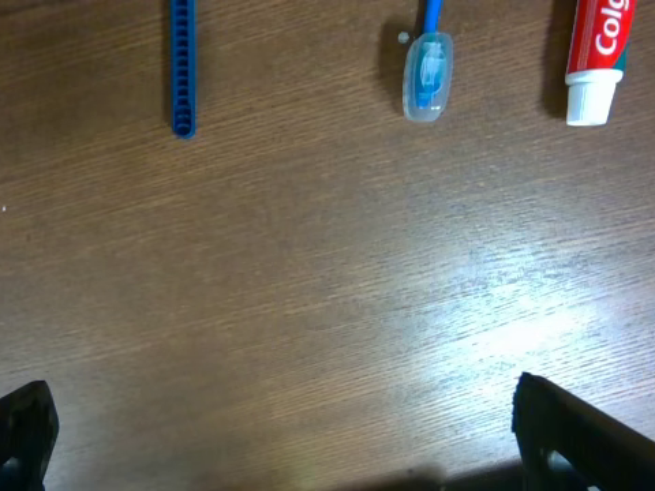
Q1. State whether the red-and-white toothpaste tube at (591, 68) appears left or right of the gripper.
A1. From the hand's current position, the red-and-white toothpaste tube at (591, 68) is to the right.

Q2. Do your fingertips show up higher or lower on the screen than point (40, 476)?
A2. In the shot, the fingertips appear higher than point (40, 476).

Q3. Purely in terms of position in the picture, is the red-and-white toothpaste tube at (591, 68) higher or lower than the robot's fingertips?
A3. The red-and-white toothpaste tube at (591, 68) is higher in the picture.

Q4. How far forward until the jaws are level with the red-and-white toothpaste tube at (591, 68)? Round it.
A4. Measured along the approach axis, the fingertips are short of the red-and-white toothpaste tube at (591, 68) by 15 centimetres.

